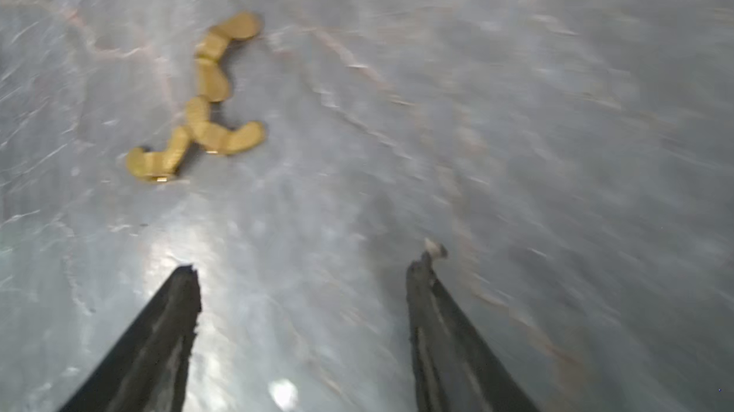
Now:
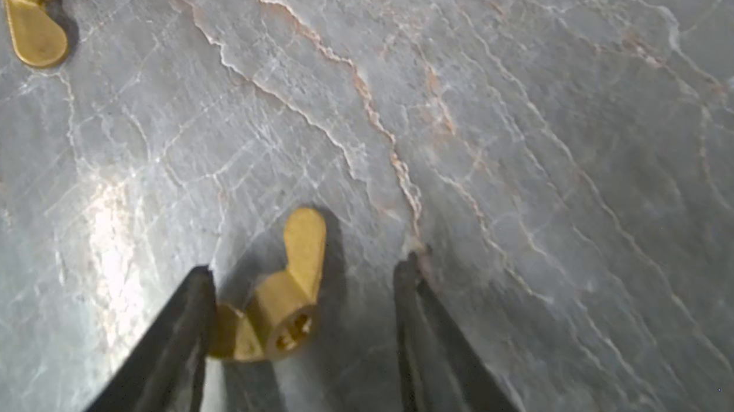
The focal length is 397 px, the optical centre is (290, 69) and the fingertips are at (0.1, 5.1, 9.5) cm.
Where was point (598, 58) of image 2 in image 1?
[574, 102]
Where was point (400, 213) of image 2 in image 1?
[447, 200]
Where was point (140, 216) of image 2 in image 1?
[278, 199]
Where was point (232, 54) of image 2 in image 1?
[332, 99]
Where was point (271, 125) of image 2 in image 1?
[359, 143]
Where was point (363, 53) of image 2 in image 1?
[418, 99]
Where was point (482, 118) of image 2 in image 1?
[498, 141]
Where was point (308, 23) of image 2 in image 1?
[381, 80]
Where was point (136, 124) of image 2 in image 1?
[274, 141]
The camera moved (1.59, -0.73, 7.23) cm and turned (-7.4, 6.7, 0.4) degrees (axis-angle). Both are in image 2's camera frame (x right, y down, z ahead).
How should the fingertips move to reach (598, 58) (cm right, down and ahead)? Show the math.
In image 1: (574, 102)
Lens distortion: small
Without the rotation = (574, 102) rotated by (7.4, -6.7, -0.4) degrees = (509, 48)
Shift in x = 509 - 598 = -89 px
Pixels from centre = 509 - 290 = 219 px
Depth = (focal length · move right - pixels from centre · move ahead) / shift = (397 · 1.59 - 219 · 7.23) / (-89) = (631.23 - 1583.37) / (-89) = -952.14 / (-89) = 10.7 cm
Right of the camera = (x - centre x) · depth / focal length = (598 - 290) · 10.7 / 397 = 8.3 cm
Down from the camera = (y - centre y) · depth / focal length = (58 - 69) · 10.7 / 397 = -0.3 cm
From the fingertips = (right, down, depth) - fingertips = (8.3, -0.3, 10.7) - (0.1, 5.1, 9.5) = (8.2, -5.4, 1.2) cm
If I closed now, would that point be between the fingertips? no
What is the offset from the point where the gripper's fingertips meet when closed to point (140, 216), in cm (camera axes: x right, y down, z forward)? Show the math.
In image 1: (278, 199)
Lens distortion: small
Without the rotation = (278, 199) rotated by (7.4, -6.7, -0.4) degrees = (233, 145)
Shift in x = 233 - 140 = 93 px
Pixels from centre = 233 - 290 = -57 px
Depth = (focal length · move right - pixels from centre · move ahead) / shift = (397 · 1.59 - (-57) · 7.23) / 93 = (631.23 - (-412.11)) / 93 = 1043.34 / 93 = 11.2 cm
Right of the camera ≈ -4.2 cm
Down from the camera ≈ 3.9 cm
From the fingertips = (right, down, depth) - fingertips = (-4.2, 3.9, 11.2) - (0.1, 5.1, 9.5) = (-4.3, -1.2, 1.7) cm
If I closed now, would that point be between the fingertips? no
